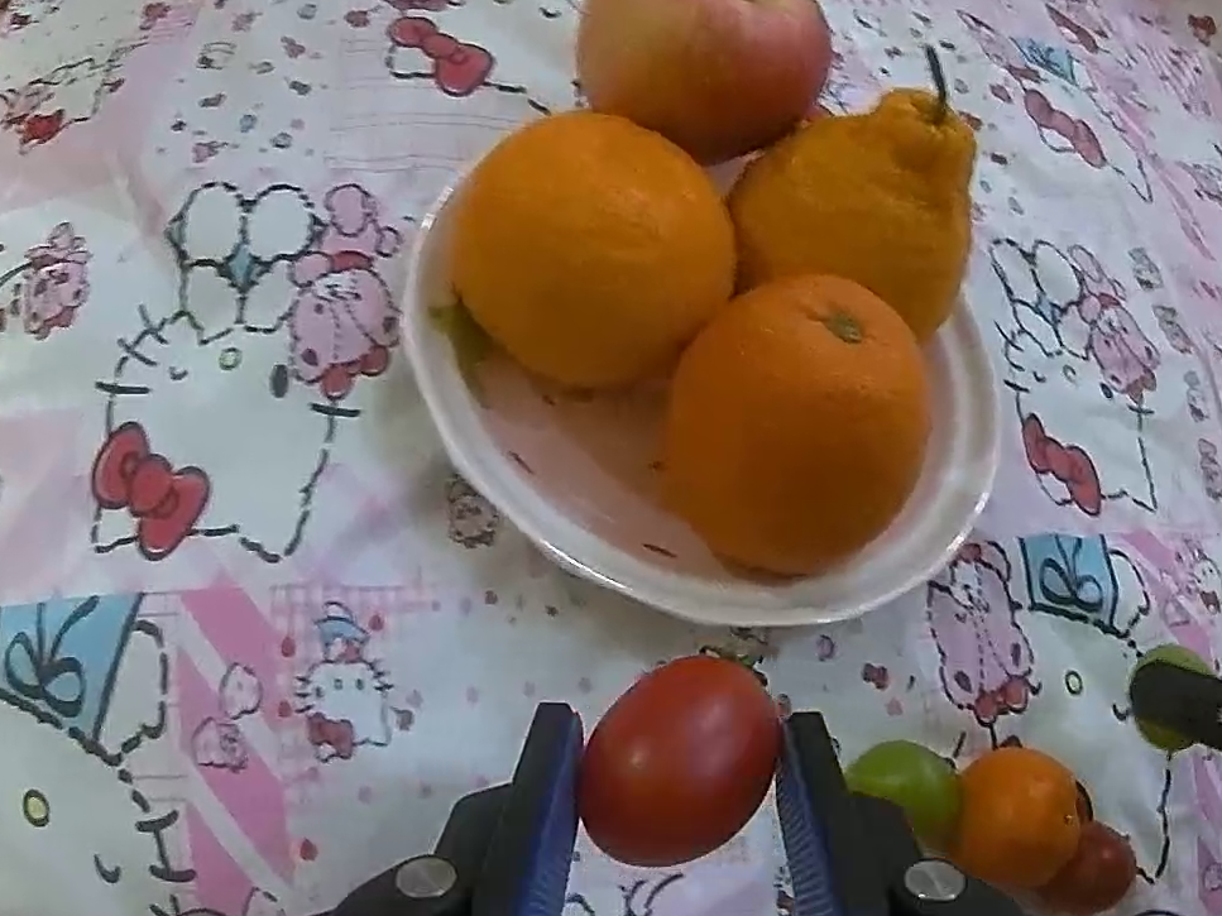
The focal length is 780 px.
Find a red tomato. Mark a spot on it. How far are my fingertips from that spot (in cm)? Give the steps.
Where the fingertips would meet: at (674, 737), depth ≈ 13.1 cm
Red tomato: at (681, 759), depth ≈ 10.5 cm
Forward = object depth - fingertip depth = 10.5 - 13.1 = -2.6 cm
Right of the fingertips ≈ 0.1 cm
Down from the fingertips ≈ -0.3 cm
Total distance = √(forward² + right² + down²) = √((-2.6)² + 0.1² + (-0.3)²) = 2.6 cm
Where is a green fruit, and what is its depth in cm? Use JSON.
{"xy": [899, 771], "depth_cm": 20.4}
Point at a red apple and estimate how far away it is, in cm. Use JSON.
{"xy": [709, 47], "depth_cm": 18.8}
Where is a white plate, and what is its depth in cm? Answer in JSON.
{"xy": [561, 463], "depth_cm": 22.0}
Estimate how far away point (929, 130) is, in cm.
19.3
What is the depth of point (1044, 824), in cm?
19.2
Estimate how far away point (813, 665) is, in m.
0.229
